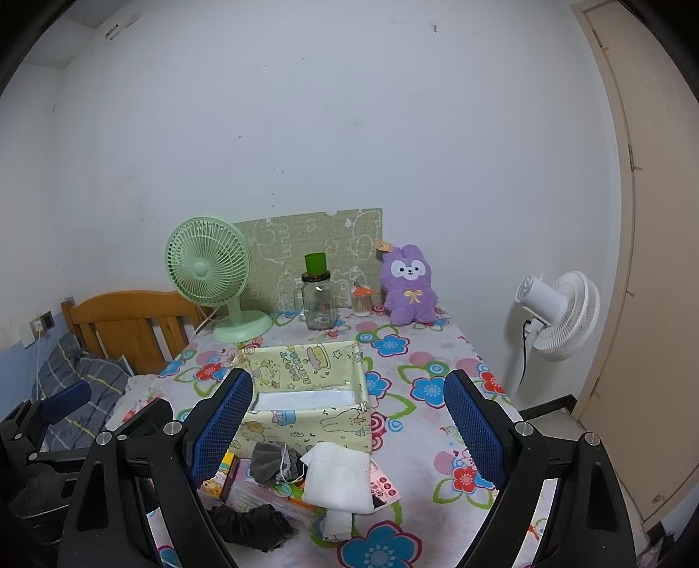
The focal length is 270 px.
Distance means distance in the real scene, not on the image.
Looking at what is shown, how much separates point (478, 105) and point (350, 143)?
42.7 cm

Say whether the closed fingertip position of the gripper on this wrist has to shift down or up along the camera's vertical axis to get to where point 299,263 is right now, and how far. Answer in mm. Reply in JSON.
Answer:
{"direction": "up", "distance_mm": 140}

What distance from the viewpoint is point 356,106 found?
1.984ft

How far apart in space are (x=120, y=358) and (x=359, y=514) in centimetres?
114.9

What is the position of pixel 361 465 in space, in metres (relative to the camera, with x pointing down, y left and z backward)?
(0.190, -0.016, -0.266)

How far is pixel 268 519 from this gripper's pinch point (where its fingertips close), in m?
0.199

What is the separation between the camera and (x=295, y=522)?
0.201m

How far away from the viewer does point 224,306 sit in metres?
0.813

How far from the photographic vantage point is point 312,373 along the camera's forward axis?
42.4 centimetres

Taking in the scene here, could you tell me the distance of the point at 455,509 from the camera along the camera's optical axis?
21.7 centimetres

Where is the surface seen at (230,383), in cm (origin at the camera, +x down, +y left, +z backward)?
(3.3, 4.6, -9.6)

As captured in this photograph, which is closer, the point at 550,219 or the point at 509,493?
the point at 509,493

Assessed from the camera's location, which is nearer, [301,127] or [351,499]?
[351,499]

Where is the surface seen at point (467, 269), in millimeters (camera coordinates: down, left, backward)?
(-91, -370, -773)

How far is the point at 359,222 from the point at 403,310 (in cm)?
27.2

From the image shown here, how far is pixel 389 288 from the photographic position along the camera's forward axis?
68.6 centimetres

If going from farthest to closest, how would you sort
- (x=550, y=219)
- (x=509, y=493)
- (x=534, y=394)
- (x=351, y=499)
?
(x=534, y=394), (x=550, y=219), (x=351, y=499), (x=509, y=493)

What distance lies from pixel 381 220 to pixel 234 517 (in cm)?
72.7

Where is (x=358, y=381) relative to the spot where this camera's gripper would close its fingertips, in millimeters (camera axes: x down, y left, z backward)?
(67, -13, -200)

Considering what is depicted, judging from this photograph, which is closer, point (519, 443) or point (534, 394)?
point (519, 443)

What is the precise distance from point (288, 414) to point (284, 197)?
601 mm

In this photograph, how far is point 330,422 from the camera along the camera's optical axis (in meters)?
0.281

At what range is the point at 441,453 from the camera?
11.82 inches

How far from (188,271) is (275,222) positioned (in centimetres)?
29.4

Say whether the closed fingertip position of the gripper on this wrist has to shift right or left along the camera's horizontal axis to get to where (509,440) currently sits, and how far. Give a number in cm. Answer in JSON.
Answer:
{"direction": "right", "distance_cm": 4.8}

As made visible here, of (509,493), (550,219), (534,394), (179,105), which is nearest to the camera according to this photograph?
(509,493)

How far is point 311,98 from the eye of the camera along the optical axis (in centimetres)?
59.2
